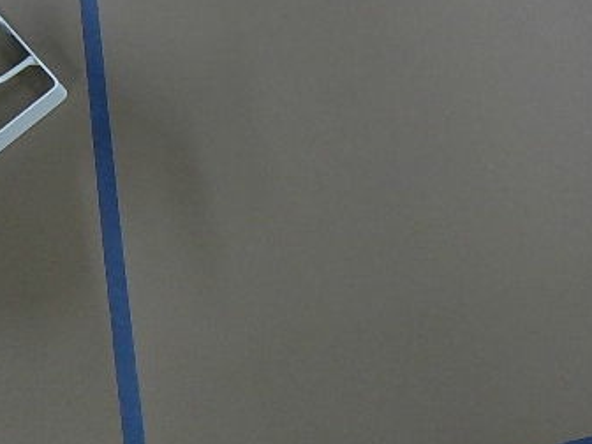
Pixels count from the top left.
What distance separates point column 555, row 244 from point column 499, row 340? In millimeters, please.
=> approx. 57 mm
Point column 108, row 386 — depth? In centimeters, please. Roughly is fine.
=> approx. 42 cm
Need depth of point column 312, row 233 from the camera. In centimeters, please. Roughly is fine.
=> approx. 42 cm
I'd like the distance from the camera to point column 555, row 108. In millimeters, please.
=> approx. 427 mm
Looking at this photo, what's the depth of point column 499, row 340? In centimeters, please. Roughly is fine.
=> approx. 40 cm
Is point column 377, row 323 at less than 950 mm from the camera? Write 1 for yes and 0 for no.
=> 1
